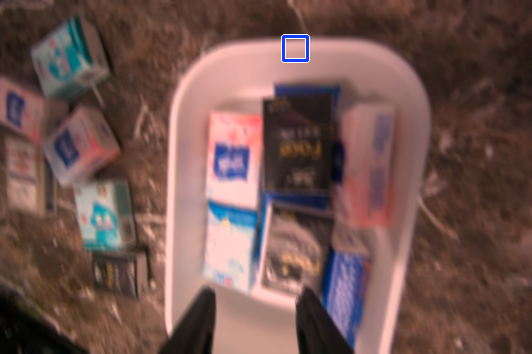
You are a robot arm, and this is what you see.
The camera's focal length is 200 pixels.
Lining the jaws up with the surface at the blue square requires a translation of 24 millimeters right and 100 millimeters up.
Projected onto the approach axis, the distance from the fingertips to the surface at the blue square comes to 79 millimeters.
